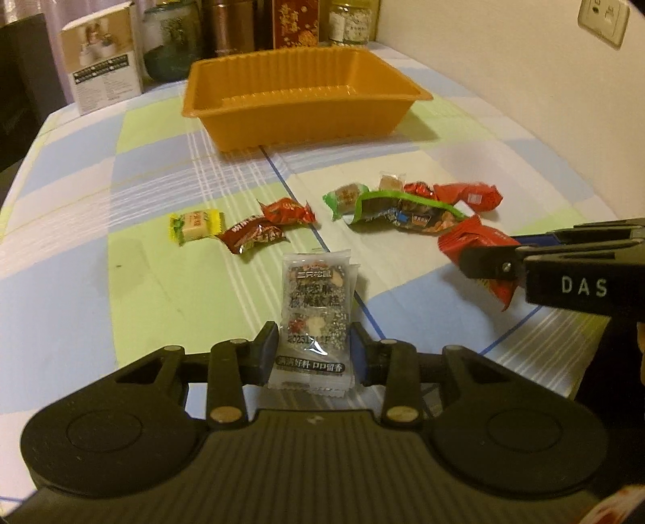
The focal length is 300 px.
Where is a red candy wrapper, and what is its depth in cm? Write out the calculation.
Position in the image: (285, 211)
Opposite edges: (262, 212), (311, 210)
Apparent size = √((311 - 262)² + (212 - 210)²) = 49 px
Actual size ≈ 4.0 cm
Depth = focal length × actual size / apparent size = 300 × 4.0 / 49 = 24.5 cm
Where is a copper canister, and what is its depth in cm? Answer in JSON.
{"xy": [229, 20], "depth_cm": 42.7}
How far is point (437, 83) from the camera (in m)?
0.500
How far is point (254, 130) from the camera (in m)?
0.286
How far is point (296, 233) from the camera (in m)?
0.245
